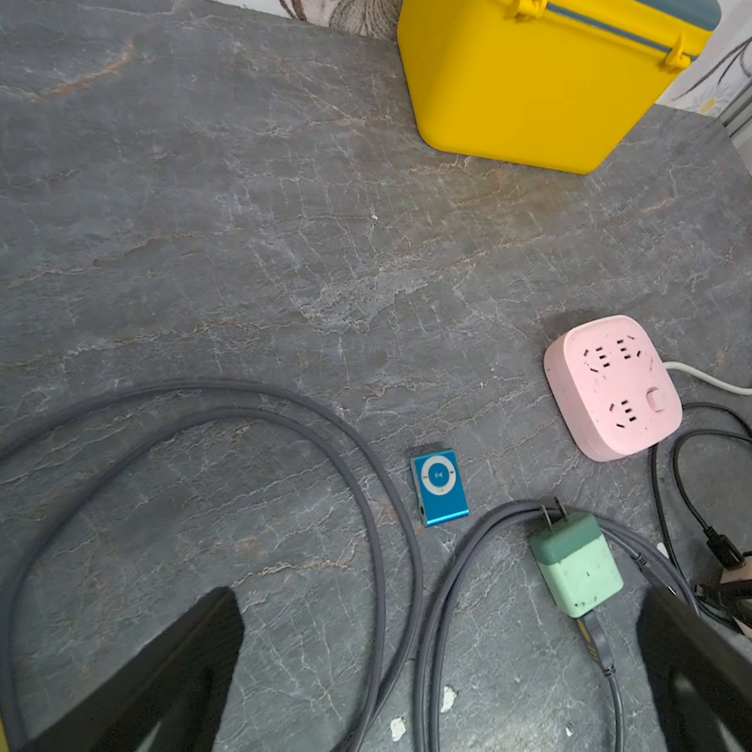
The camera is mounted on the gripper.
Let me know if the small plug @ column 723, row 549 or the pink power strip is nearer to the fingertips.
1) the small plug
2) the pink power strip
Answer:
2
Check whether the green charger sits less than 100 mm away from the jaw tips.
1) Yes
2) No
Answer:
2
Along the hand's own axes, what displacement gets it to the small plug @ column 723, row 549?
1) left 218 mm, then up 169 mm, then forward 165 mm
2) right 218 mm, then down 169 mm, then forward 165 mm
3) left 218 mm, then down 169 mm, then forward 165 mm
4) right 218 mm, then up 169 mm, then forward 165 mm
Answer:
2
